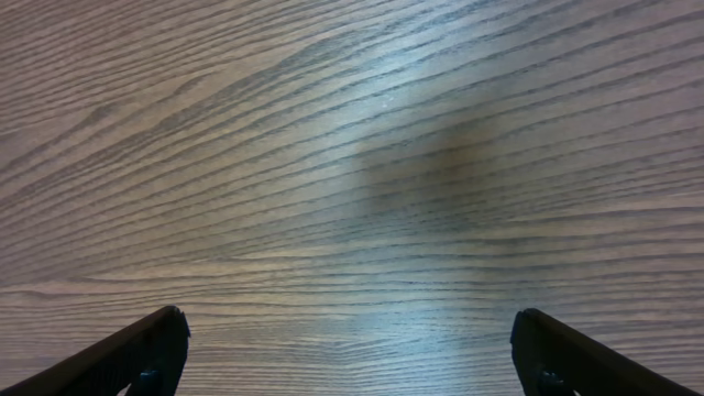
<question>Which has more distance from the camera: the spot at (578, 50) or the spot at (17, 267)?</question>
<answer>spot at (17, 267)</answer>
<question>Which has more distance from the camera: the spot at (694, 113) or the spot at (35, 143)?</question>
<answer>spot at (35, 143)</answer>
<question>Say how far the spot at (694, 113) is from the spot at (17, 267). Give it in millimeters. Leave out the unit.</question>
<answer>476</answer>
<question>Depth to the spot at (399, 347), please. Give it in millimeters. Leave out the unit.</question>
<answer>239</answer>
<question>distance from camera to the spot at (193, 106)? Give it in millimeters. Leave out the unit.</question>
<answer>225</answer>
